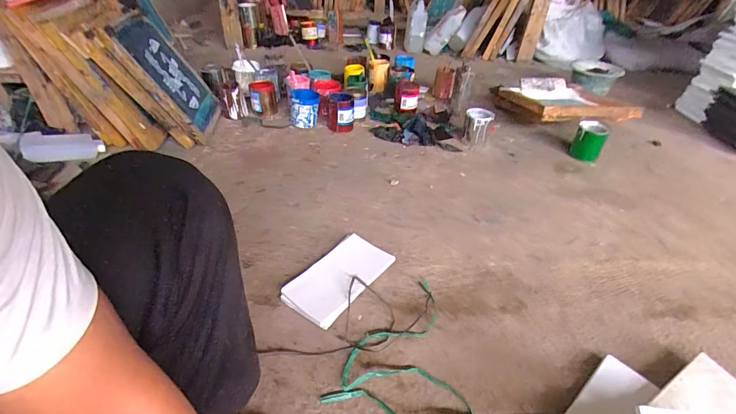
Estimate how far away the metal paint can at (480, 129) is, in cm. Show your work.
Opposite edges: (478, 107), (478, 145)
Physical span ≈ 15.5 cm
Apparent span = 145 − 107 = 38 px
Focal length ≈ 360 px
Distance = focal length × physical span / apparent span = 360 × 15.5 / 38 = 146.8 cm
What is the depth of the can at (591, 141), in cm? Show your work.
Opposite edges: (597, 121), (580, 161)
Physical span ≈ 16.8 cm
Apparent span = √((597 − 580)² + (161 − 121)²) = 43 px
Distance = focal length × physical span / apparent span = 360 × 16.8 / 43 = 140.7 cm
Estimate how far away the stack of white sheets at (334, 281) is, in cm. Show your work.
Opposite edges: (369, 242), (299, 313)
Physical span ≈ 24.6 cm
Apparent span = √((369 − 299)² + (313 − 242)²) = 100 px
Distance = focal length × physical span / apparent span = 360 × 24.6 / 100 = 88.6 cm
